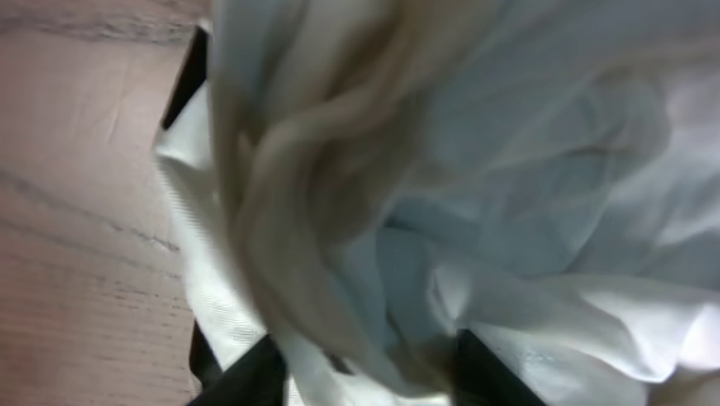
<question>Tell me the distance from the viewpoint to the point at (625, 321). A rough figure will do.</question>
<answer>9 cm</answer>
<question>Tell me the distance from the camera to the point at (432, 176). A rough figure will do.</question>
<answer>9 cm</answer>
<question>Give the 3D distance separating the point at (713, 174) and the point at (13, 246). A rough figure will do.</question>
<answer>20 cm</answer>
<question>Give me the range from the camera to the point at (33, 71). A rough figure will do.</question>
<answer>11 cm</answer>
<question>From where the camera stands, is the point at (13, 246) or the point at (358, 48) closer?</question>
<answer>the point at (358, 48)</answer>
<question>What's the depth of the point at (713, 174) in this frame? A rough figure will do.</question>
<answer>9 cm</answer>
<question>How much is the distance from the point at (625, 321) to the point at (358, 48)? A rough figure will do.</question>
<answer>8 cm</answer>
